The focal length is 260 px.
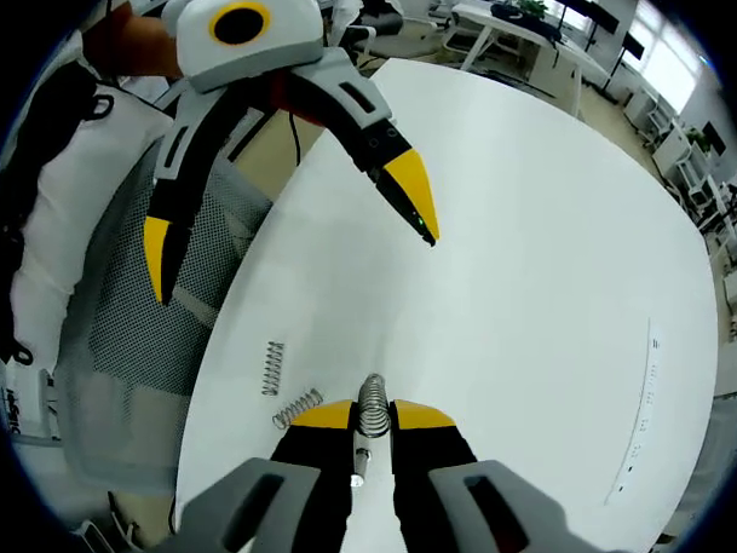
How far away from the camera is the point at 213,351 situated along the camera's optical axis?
235mm

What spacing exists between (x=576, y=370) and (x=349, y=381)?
0.831ft

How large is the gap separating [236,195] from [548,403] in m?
0.418

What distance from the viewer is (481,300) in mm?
239

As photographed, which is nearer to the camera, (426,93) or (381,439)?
(381,439)

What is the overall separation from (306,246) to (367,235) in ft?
0.218

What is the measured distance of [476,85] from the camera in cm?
38.5

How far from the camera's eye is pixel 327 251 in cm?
26.6

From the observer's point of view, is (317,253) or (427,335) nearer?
(427,335)

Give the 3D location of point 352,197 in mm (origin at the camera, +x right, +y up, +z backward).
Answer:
(-19, 92, -289)

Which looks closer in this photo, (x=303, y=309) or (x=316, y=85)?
(x=316, y=85)

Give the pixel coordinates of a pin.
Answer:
(358, 466)

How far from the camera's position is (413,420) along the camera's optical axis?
82 mm

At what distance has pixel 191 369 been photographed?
0.847 ft

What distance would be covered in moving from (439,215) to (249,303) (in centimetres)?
22.9

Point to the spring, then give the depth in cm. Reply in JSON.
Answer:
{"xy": [372, 404], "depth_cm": 10.9}

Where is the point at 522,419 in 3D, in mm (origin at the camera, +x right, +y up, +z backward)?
(154, -143, -193)

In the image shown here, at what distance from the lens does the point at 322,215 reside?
0.282 m

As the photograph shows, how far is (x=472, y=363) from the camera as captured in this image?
218mm
